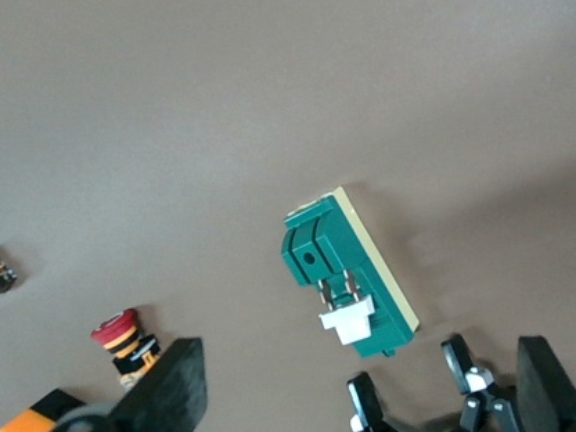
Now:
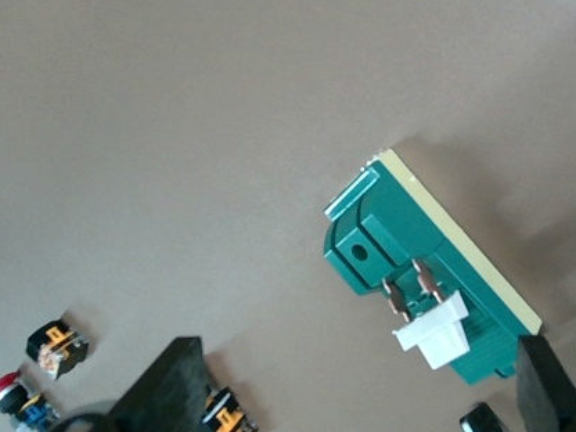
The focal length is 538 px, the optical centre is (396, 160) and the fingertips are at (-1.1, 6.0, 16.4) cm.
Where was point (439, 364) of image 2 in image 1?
[347, 342]
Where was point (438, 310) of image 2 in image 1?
[355, 306]
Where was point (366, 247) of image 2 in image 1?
[314, 255]
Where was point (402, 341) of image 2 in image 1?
[324, 322]
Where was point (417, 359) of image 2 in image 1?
[332, 336]
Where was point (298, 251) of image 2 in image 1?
[250, 241]
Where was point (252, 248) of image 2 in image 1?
[209, 231]
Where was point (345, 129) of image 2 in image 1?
[309, 163]
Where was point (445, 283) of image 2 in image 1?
[362, 288]
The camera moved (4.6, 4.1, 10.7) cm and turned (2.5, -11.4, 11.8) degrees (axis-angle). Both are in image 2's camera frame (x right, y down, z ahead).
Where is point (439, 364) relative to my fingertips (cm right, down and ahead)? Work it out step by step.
Match in image 1: (347, 342)
Lens distortion: small
With the camera's turn undone = (347, 342) rotated by (-2.5, 11.4, -11.8) degrees = (496, 365)
Shift in x = 496 - 439 = 57 px
Pixels from centre = 496 - 396 = 100 px
Depth = (focal length · move right - pixels from centre · move ahead) / shift = (538 · 4.6 - 100 · 10.7) / 57 = (2474.8 - 1070) / 57 = 1404.8 / 57 = 24.6 cm
Right of the camera = (x - centre x) · depth / focal length = (439 - 396) · 24.6 / 538 = 2.0 cm
Down from the camera = (y - centre y) · depth / focal length = (364 - 160) · 24.6 / 538 = 9.3 cm
From the fingertips = (right, down, depth) - fingertips = (2.0, 9.3, 24.6) - (-1.1, 6.0, 16.4) = (3.1, 3.3, 8.2) cm
Between the fingers? no
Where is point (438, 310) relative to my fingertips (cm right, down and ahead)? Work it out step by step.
Match in image 1: (355, 306)
Lens distortion: small
With the camera's turn undone = (355, 306) rotated by (-2.5, 11.4, -11.8) degrees = (496, 327)
Shift in x = 496 - 438 = 58 px
Pixels from centre = 496 - 396 = 100 px
Depth = (focal length · move right - pixels from centre · move ahead) / shift = (538 · 4.6 - 100 · 10.7) / 58 = (2474.8 - 1070) / 58 = 1404.8 / 58 = 24.2 cm
Right of the camera = (x - centre x) · depth / focal length = (438 - 396) · 24.2 / 538 = 1.9 cm
Down from the camera = (y - centre y) · depth / focal length = (310 - 160) · 24.2 / 538 = 6.7 cm
From the fingertips = (right, down, depth) - fingertips = (1.9, 6.7, 24.2) - (-1.1, 6.0, 16.4) = (3.0, 0.7, 7.8) cm
Between the fingers? no
